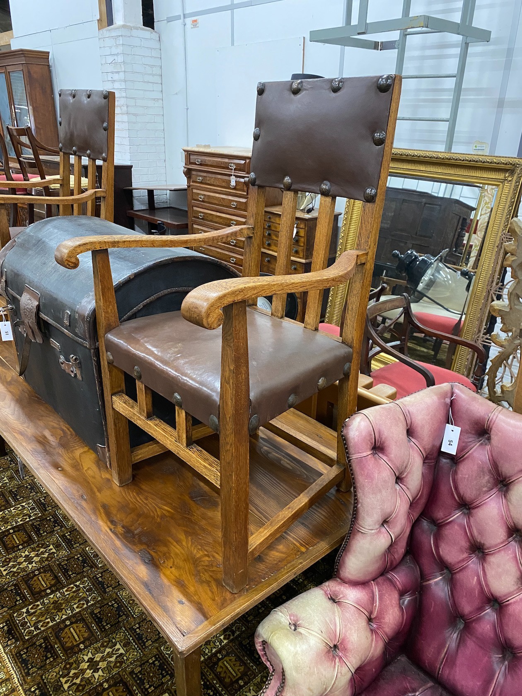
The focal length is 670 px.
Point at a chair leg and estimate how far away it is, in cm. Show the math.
Location: (234, 446)
Edge pixels: (234, 304), (234, 590)
Apparent span = 590 - 304 = 286 px
Real span: about 61.1 cm
Depth = focal length * real span / apparent span = 670 * 61.1 / 286 = 143.1 cm
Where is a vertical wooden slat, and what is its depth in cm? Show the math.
Location: (365, 284)
Edge pixels: (339, 487), (395, 75)
Apparent span = sqrt((395 - 339)^2 + (487 - 75)^2) = 416 px
Real span: about 106.9 cm
Depth = focal length * real span / apparent span = 670 * 106.9 / 416 = 172.2 cm
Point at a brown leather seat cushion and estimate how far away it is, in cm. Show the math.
Location: (201, 362)
Edge pixels: (107, 349), (349, 362)
Apparent span = sqrt((349 - 107)^2 + (362 - 349)^2) = 242 px
Real span: about 58.3 cm
Depth = focal length * real span / apparent span = 670 * 58.3 / 242 = 161.4 cm
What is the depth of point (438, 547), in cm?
151.7
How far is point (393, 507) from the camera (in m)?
1.44
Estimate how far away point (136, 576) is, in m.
1.62
